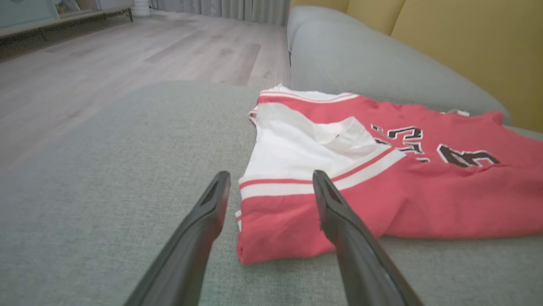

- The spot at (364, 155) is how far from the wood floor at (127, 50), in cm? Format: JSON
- {"answer_cm": 189.1}
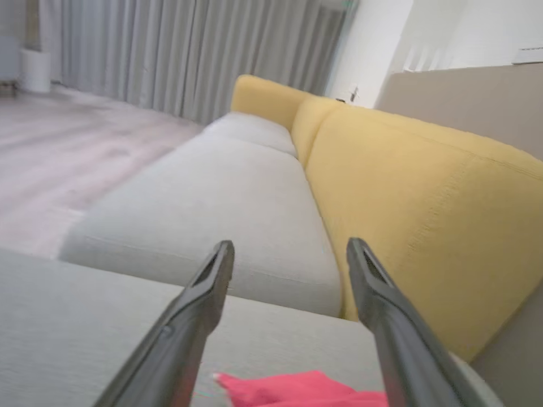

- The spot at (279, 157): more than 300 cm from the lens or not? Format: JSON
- {"answer": false}
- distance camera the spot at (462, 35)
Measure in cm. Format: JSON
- {"answer_cm": 137.4}
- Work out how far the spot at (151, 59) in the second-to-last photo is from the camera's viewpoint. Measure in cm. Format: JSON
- {"answer_cm": 139.4}
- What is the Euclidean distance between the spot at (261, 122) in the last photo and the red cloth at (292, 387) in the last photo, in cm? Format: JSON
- {"answer_cm": 216.5}
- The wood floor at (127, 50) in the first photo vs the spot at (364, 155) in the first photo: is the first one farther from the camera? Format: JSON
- {"answer": true}
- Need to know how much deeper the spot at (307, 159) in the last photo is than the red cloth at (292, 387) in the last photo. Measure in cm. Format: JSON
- {"answer_cm": 135.8}
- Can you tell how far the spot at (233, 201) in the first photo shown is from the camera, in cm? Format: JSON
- {"answer_cm": 15.7}
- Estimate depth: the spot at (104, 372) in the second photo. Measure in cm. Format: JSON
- {"answer_cm": 24.3}
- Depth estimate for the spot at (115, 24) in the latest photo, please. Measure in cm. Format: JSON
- {"answer_cm": 314.5}
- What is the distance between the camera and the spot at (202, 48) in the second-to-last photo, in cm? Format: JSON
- {"answer_cm": 172.0}
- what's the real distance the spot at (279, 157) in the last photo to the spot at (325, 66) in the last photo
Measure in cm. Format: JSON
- {"answer_cm": 248.6}
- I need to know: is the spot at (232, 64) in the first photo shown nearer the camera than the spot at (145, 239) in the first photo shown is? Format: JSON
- {"answer": false}
